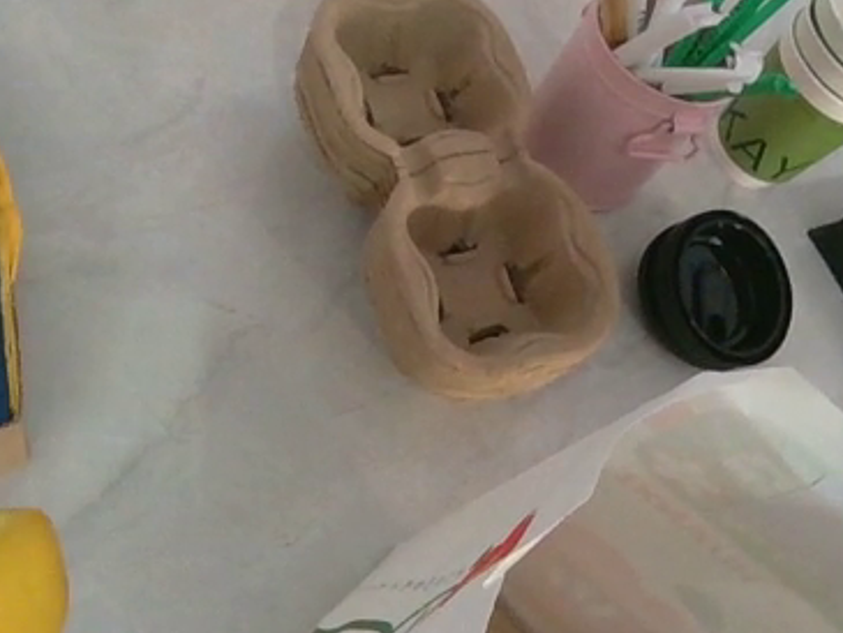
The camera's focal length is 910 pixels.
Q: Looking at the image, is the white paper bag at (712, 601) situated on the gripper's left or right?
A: right
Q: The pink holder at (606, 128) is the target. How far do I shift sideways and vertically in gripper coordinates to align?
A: 71 mm right; 104 mm down
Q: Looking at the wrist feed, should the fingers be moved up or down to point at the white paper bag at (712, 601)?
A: down
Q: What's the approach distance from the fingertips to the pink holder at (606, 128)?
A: 400 mm
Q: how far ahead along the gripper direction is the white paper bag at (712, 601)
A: 137 mm
